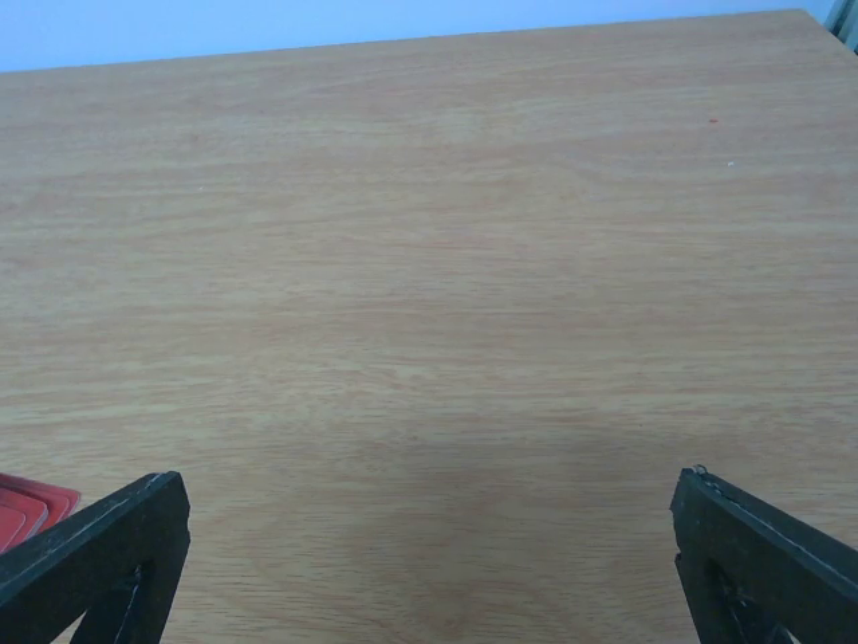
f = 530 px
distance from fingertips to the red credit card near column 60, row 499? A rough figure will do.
Around 14 cm to the red credit card near column 60, row 499.
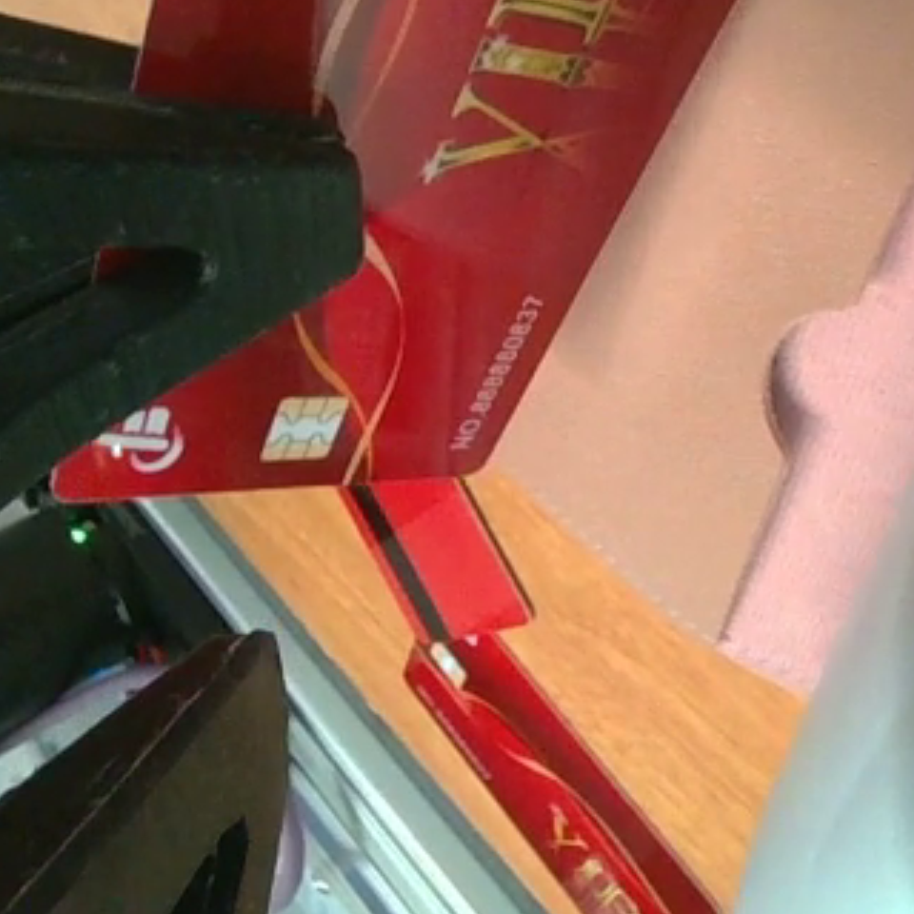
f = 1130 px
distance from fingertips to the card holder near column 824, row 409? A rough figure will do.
Around 6 cm to the card holder near column 824, row 409.
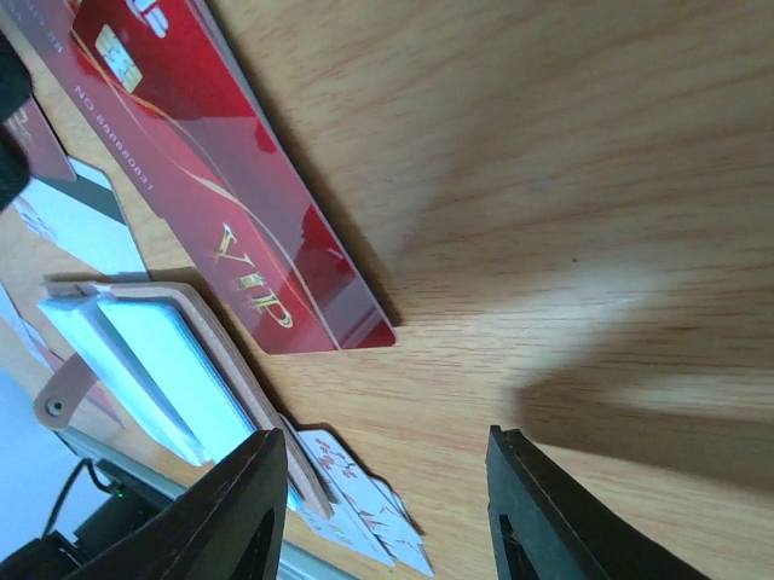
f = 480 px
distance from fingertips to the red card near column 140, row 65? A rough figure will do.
Around 9 cm to the red card near column 140, row 65.
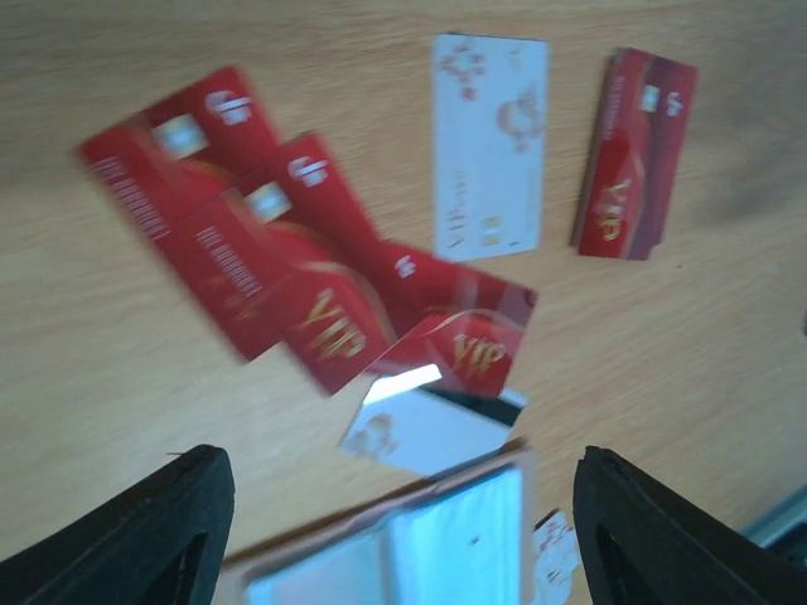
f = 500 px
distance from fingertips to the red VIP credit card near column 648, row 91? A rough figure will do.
Around 22 cm to the red VIP credit card near column 648, row 91.
